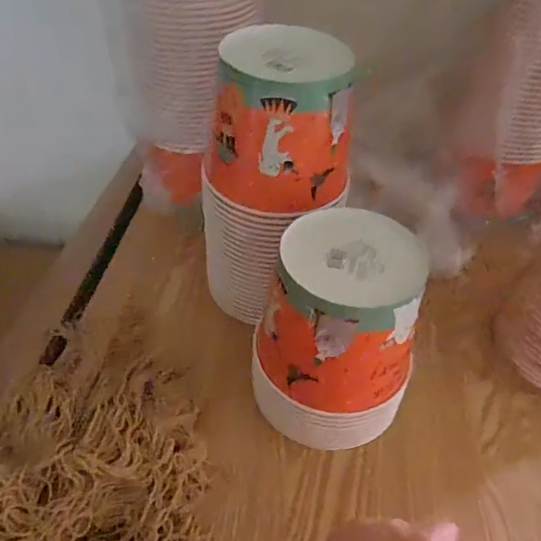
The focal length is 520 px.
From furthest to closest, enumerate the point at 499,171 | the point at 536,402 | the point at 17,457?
the point at 499,171, the point at 536,402, the point at 17,457

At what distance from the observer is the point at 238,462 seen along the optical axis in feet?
1.652

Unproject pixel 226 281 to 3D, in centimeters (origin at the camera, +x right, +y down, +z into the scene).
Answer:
(-5.1, 1.3, 61.5)

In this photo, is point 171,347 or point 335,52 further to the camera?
point 171,347

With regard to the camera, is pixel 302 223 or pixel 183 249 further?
pixel 183 249

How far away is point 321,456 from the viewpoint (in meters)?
0.521

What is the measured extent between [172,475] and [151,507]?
3.6 cm

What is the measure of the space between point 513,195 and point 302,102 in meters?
0.405

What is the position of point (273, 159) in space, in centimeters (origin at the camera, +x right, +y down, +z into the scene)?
(0.2, -10.3, 48.7)

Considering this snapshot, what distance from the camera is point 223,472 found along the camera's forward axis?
491 millimetres

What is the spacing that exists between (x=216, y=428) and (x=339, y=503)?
0.452ft

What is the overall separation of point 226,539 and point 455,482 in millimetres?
245

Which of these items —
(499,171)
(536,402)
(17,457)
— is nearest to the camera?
(17,457)

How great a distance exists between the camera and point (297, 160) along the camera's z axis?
1.605ft

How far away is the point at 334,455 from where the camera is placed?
522 millimetres

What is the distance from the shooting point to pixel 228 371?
584 millimetres

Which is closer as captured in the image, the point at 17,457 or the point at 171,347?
the point at 17,457

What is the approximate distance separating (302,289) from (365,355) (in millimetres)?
84

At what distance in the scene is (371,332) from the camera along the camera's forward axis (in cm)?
42.6

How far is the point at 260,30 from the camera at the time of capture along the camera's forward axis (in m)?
0.473

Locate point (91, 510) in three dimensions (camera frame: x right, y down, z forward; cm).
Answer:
(-14.5, 19.5, 42.4)

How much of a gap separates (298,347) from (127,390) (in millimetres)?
188

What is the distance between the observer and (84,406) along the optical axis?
0.500 m
